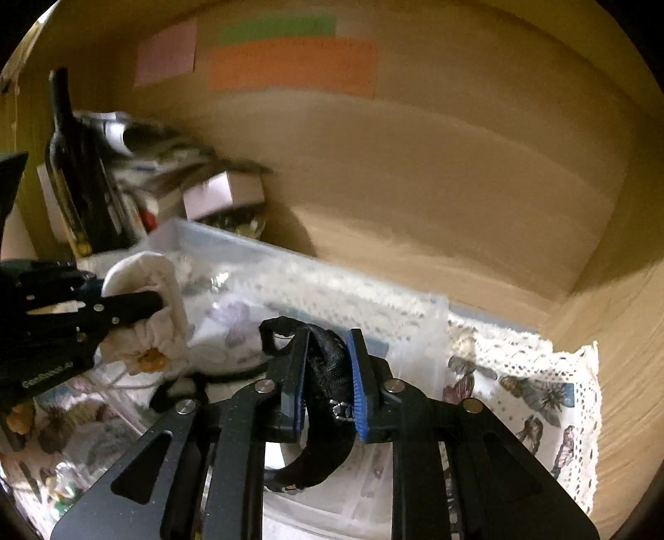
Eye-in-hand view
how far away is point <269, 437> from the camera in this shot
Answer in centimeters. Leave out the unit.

6.3

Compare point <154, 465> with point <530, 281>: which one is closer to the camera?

point <154, 465>

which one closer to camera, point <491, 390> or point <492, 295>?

point <491, 390>

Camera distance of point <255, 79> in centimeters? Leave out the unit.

22.0

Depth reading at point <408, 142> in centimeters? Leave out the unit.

22.0

